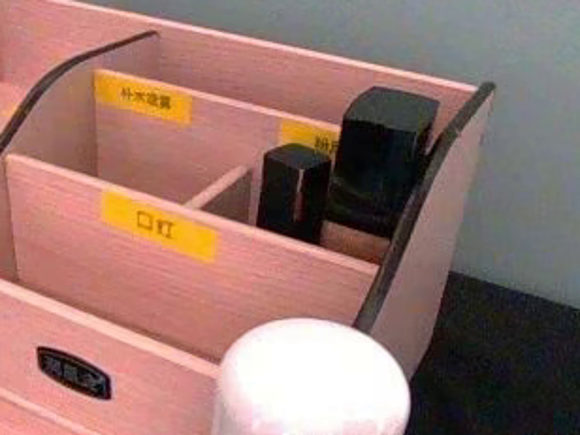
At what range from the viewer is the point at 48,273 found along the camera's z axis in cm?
30.9

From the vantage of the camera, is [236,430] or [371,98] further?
[371,98]

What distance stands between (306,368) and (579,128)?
1.060ft

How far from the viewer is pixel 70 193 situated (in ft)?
0.933

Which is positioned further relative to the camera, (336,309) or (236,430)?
(336,309)

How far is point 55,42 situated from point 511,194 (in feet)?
0.883

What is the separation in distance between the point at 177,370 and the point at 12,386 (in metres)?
0.079

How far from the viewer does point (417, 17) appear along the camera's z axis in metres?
0.418

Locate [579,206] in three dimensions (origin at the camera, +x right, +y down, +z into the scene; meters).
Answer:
(0.161, -0.006, 0.424)

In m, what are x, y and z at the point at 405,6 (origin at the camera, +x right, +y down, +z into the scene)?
(0.062, -0.114, 0.418)

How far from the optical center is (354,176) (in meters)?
0.255

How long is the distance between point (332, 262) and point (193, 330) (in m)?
0.071

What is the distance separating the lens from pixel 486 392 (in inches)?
13.84

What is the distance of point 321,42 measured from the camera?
446 millimetres

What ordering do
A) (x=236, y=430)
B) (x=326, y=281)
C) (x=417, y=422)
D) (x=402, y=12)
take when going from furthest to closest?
(x=402, y=12), (x=417, y=422), (x=326, y=281), (x=236, y=430)

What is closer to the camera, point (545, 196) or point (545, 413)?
point (545, 413)

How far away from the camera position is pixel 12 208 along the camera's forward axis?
30.3 centimetres

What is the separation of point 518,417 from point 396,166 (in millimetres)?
158

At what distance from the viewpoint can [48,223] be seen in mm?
297

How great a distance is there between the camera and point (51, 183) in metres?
0.287

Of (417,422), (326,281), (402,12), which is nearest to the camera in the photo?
(326,281)

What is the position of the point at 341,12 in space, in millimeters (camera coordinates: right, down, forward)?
(29, -115, 434)

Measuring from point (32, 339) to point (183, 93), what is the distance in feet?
0.420
